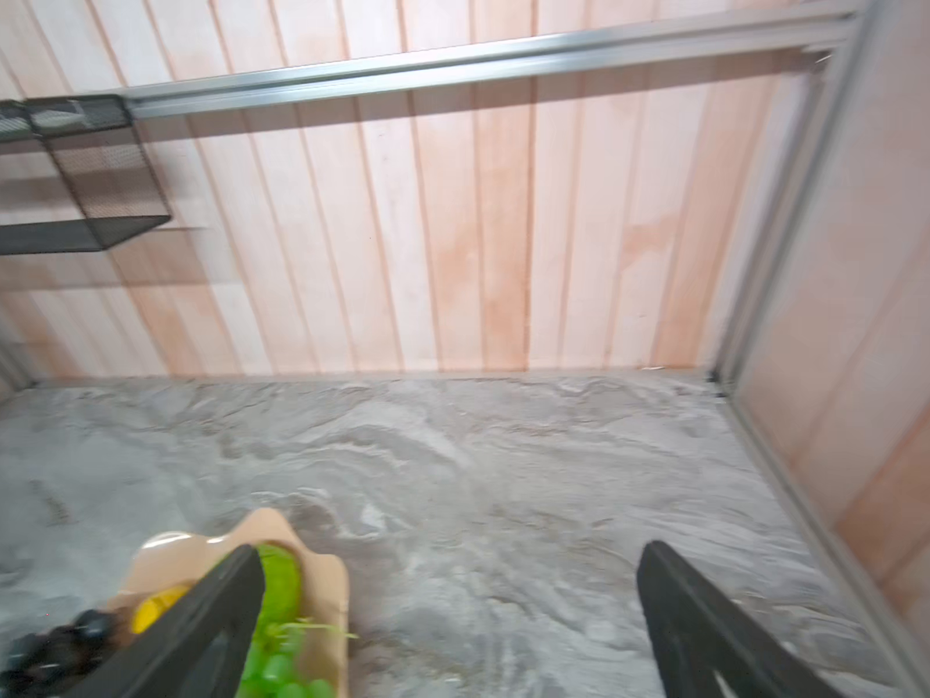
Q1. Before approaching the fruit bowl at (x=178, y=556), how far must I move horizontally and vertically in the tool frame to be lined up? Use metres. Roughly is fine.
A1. Move 0.24 metres left and 0.23 metres down.

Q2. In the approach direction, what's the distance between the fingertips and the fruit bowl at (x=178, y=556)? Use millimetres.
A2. About 172 millimetres, forward only.

